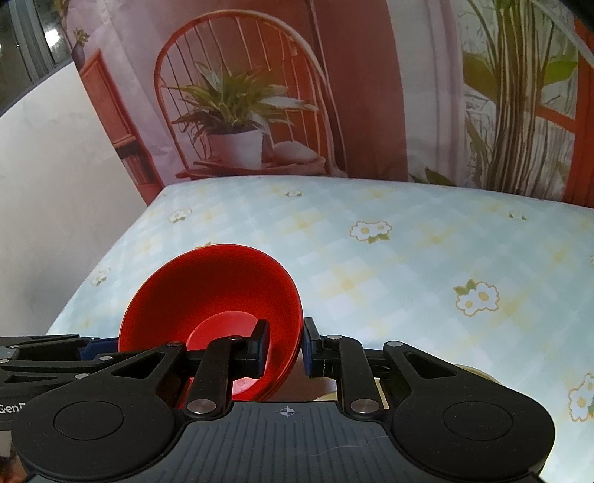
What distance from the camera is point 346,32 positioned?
284 mm

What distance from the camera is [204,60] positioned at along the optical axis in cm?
40.4

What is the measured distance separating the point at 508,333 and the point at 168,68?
0.686 m

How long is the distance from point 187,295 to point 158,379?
122 mm

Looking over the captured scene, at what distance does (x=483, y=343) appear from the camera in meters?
0.173

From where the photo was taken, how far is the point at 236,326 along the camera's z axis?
0.586 ft

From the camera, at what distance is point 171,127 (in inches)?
22.57

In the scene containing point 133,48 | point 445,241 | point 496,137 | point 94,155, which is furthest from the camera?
point 94,155

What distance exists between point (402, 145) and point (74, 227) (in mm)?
1107

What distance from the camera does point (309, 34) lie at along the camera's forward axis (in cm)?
30.8

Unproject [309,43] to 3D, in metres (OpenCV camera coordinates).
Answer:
(0.037, -0.321, 0.319)

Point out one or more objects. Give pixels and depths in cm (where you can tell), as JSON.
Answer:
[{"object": "red bowls", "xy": [208, 297], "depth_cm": 18.4}, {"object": "table", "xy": [408, 260], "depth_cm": 25.6}, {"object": "white wall", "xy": [48, 185]}]

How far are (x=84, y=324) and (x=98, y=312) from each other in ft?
0.108

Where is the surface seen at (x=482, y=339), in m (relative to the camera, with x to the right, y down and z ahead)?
(0.159, 0.064, 0.175)

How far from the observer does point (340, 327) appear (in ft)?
0.743

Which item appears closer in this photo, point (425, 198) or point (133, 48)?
point (425, 198)

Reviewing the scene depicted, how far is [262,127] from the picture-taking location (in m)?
0.475

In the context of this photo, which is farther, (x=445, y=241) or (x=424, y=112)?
(x=424, y=112)
